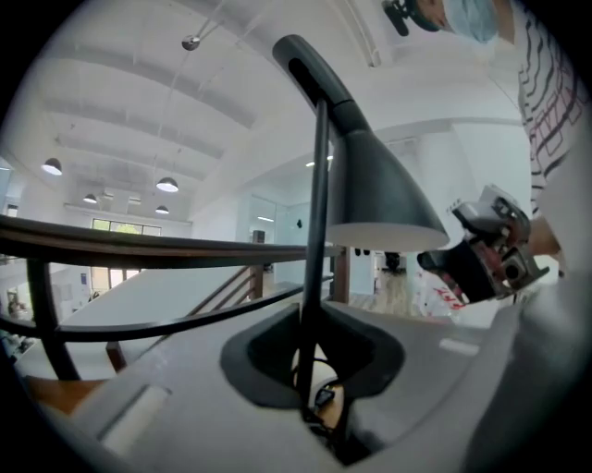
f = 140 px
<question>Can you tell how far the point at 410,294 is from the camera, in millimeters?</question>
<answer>2653 mm</answer>
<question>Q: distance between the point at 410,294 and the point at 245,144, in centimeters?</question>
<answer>517.6 cm</answer>
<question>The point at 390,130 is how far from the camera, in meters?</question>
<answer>1.160 m</answer>
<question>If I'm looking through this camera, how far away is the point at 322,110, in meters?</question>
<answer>0.116 m</answer>
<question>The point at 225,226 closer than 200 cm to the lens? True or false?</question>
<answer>false</answer>
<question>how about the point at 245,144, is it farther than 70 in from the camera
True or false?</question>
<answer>true</answer>
